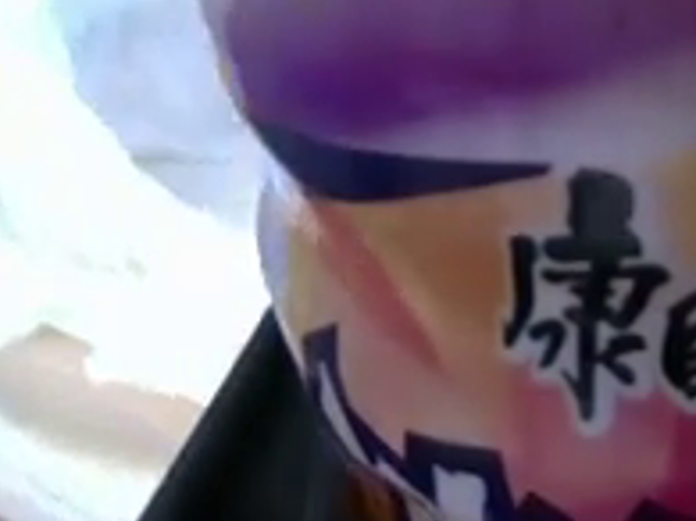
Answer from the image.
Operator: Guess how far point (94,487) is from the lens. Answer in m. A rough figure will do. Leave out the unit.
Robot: 0.39
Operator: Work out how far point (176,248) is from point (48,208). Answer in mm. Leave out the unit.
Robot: 46
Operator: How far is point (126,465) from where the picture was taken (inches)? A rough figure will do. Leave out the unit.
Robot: 16
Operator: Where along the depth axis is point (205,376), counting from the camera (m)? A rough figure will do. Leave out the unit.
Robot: 0.39
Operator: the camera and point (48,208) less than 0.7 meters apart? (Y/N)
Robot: Y
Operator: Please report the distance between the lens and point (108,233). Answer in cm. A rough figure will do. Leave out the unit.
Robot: 45
